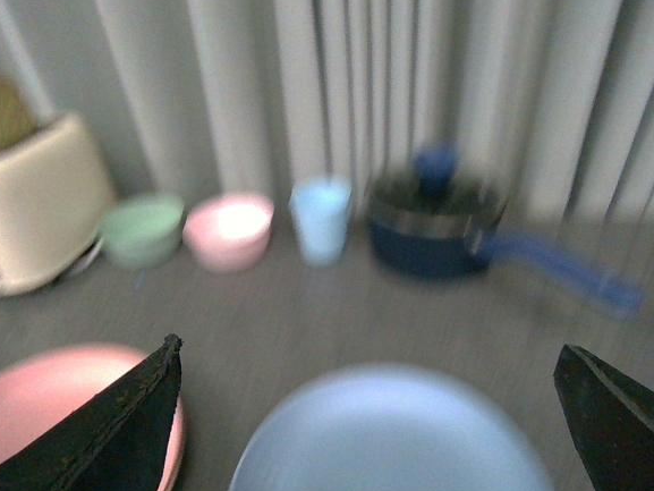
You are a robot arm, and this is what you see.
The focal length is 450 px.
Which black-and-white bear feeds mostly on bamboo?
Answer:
The giant panda
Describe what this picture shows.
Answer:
A blurry view past two black gripper fingers shows plates, bowls, a cup and a dark pot on a grey surface in front of a pale curtain.
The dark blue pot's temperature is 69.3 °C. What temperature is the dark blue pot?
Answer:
The dark blue pot is at 69.3 °C.
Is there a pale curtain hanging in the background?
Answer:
Yes, there is.
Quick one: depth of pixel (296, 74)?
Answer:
Roughly 58 centimetres
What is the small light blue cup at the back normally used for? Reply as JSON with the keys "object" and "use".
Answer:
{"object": "cup", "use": "holding drinks"}
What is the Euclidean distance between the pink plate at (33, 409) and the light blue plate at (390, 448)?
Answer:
Roughly 31 centimetres
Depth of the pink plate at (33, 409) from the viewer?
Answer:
Roughly 39 centimetres
